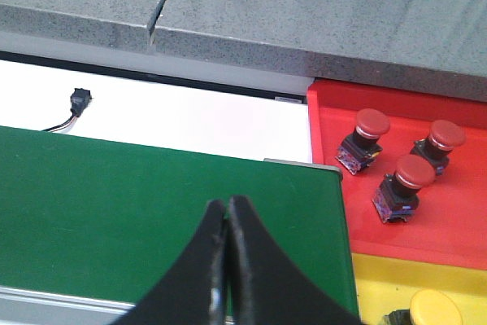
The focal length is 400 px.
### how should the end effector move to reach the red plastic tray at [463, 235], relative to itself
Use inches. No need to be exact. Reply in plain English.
10 inches to the right, 8 inches down and 10 inches forward from the fingertips.

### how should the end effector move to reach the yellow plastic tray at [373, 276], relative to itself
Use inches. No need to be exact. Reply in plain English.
5 inches to the right, 8 inches down and 8 inches forward from the fingertips.

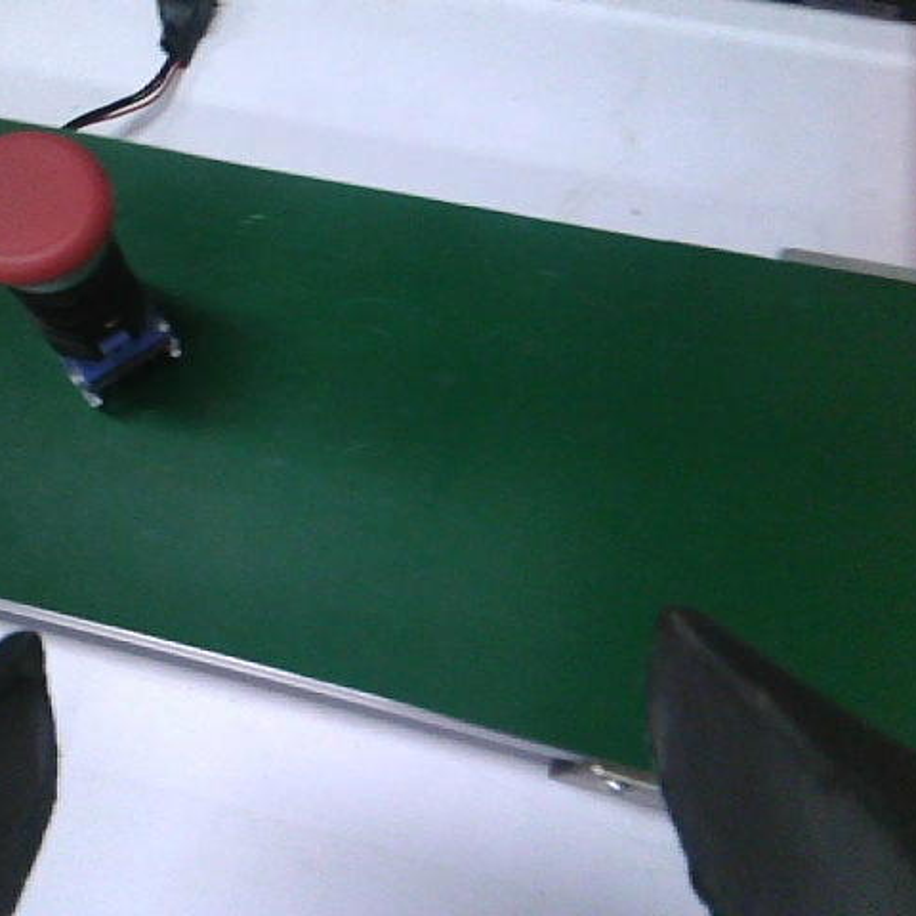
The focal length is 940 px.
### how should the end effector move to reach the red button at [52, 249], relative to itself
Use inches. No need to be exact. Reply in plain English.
2 inches to the left, 2 inches up and 4 inches forward from the fingertips.

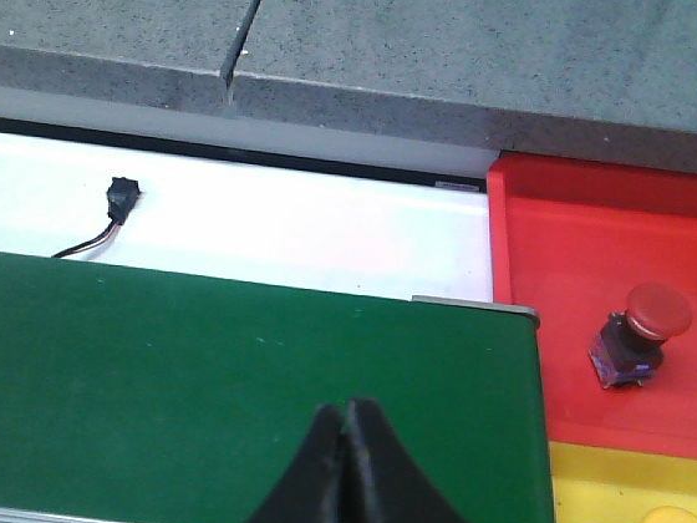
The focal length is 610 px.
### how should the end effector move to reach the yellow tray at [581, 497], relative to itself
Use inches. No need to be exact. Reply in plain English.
6 inches to the right, 7 inches down and 8 inches forward from the fingertips.

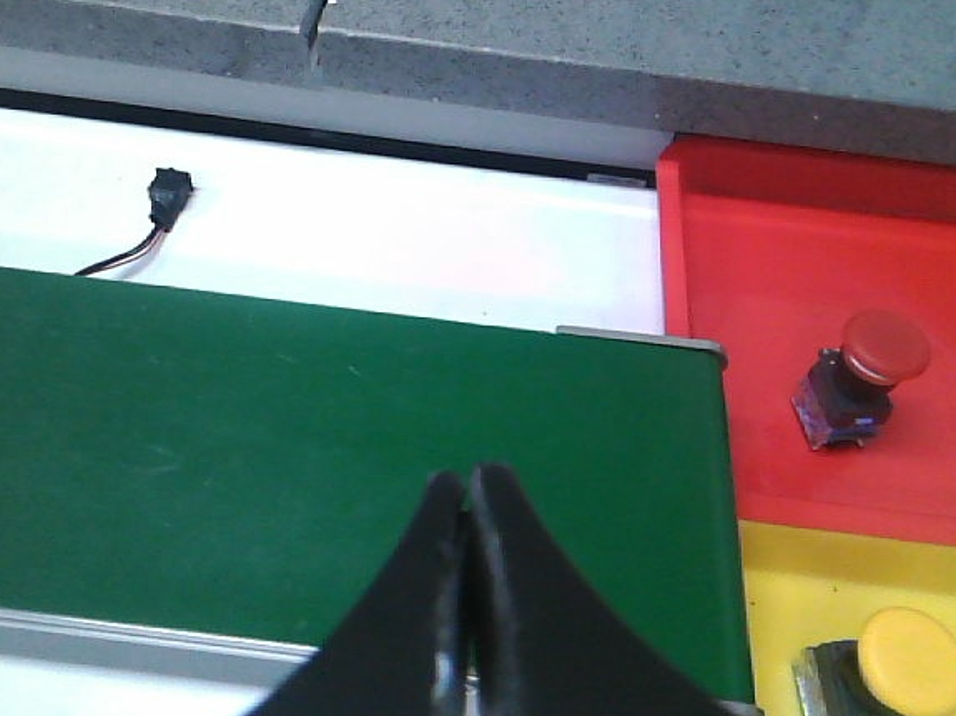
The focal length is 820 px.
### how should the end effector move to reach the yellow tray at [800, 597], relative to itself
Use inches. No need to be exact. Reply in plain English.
6 inches to the right, 7 inches down and 8 inches forward from the fingertips.

